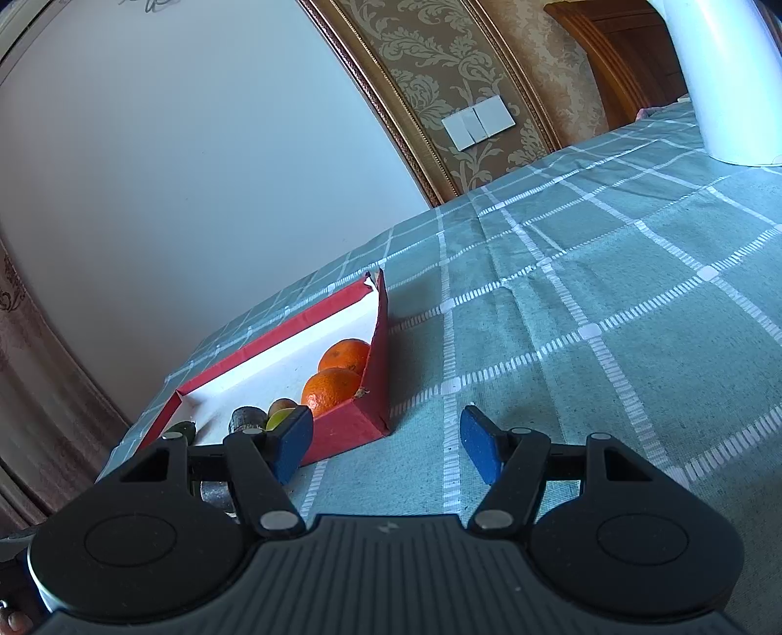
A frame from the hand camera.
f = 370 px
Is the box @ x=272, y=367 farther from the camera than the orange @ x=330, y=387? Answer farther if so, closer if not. farther
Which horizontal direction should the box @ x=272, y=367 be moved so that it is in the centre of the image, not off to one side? right
